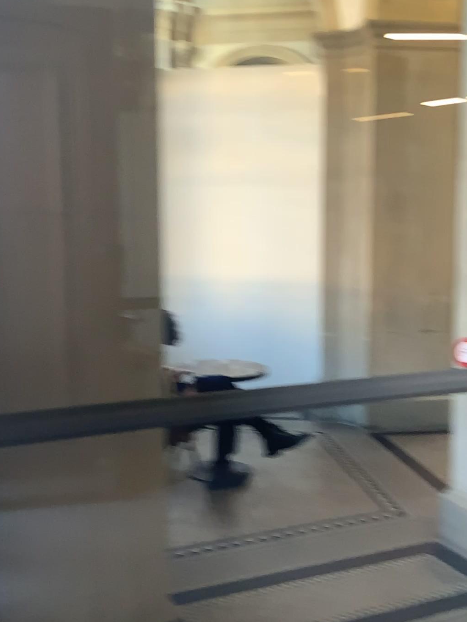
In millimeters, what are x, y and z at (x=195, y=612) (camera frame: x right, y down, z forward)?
(-164, 1290, 3135)

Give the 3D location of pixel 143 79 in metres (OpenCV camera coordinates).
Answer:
(-0.30, -0.77, 2.40)

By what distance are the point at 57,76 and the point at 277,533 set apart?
9.15ft

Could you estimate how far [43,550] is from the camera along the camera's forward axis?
2116mm

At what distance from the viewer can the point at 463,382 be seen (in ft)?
7.90

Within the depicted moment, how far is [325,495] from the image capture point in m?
4.51

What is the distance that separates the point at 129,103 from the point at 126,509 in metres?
1.35

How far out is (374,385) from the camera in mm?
2315

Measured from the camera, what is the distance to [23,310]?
79.0 inches

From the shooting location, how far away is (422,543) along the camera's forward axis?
386 centimetres

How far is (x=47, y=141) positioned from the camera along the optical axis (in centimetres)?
199

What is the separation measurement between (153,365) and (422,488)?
2.70 metres

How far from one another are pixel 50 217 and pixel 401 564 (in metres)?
2.57

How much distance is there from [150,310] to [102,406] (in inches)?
23.8

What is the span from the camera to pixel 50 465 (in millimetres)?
2124

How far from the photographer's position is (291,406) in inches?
86.3

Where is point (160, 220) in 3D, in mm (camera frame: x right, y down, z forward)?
(-255, -317, 2547)
